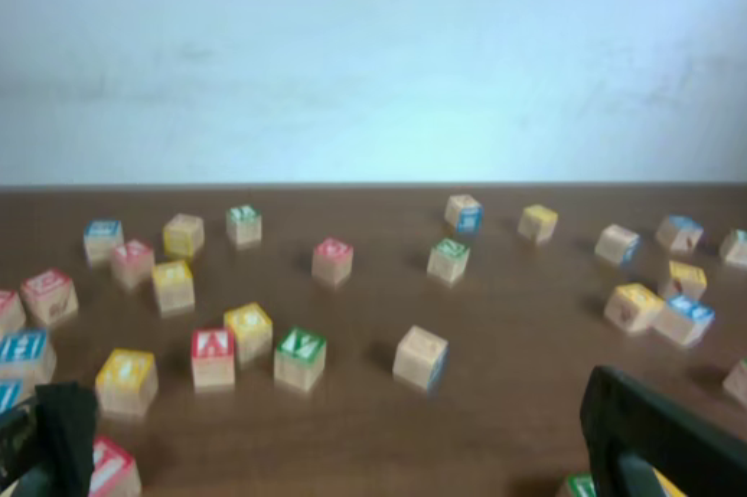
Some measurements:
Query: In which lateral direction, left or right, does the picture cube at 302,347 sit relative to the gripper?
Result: My answer: left.
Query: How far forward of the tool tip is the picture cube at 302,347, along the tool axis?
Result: 21.1 cm more.
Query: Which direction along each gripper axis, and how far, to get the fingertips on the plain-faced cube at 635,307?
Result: Go 28.8 cm right, 17.4 cm down and 28.7 cm forward.
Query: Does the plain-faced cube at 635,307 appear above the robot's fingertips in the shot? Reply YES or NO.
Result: YES.
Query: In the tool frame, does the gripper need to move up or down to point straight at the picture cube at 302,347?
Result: For pointing at the picture cube at 302,347, the required vertical shift in the tool frame is down.
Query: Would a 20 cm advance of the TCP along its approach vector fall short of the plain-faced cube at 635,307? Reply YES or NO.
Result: YES
